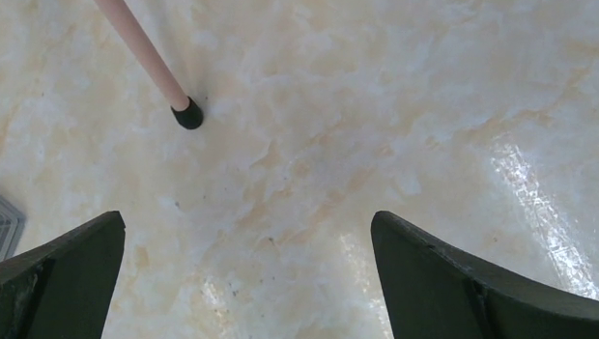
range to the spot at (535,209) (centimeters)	26.5
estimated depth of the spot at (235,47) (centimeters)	31.8
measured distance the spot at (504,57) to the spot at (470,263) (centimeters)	20.9
